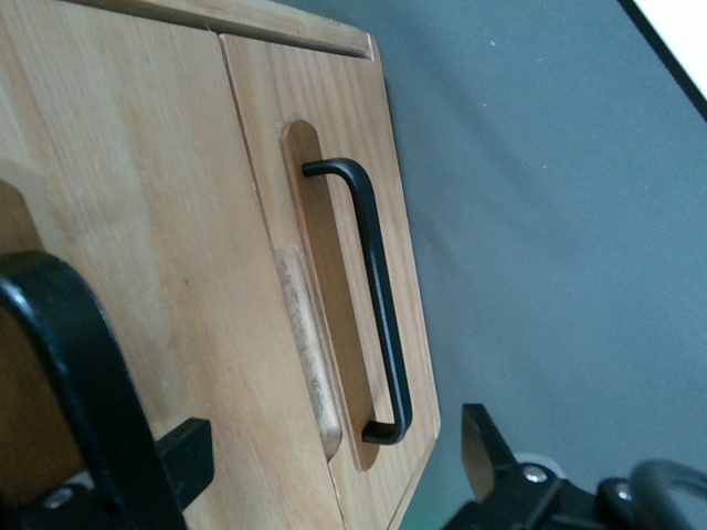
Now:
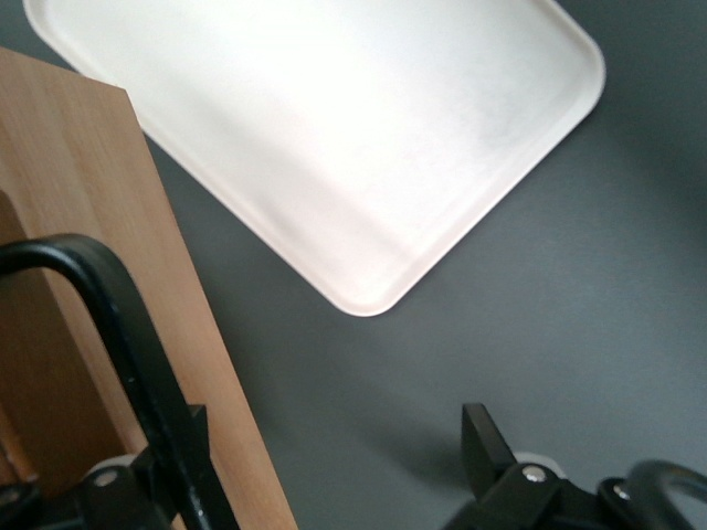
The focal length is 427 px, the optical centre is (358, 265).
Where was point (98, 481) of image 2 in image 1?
on the gripper
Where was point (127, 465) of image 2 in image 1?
on the gripper
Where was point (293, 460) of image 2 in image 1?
[629, 451]
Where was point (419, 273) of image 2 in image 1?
out of view
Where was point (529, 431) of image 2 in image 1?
out of view
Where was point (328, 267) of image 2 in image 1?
out of view
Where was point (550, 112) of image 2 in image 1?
out of view
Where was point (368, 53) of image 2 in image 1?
out of view
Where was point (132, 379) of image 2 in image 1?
on the gripper
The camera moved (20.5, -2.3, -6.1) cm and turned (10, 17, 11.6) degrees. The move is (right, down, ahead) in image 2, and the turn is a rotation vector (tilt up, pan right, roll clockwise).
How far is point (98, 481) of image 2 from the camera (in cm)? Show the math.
Match in image 1: it moves with the camera, so can't triangulate
Estimated depth ≈ 9.7 cm
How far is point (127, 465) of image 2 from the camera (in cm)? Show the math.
Match in image 1: it moves with the camera, so can't triangulate
Estimated depth ≈ 10.7 cm
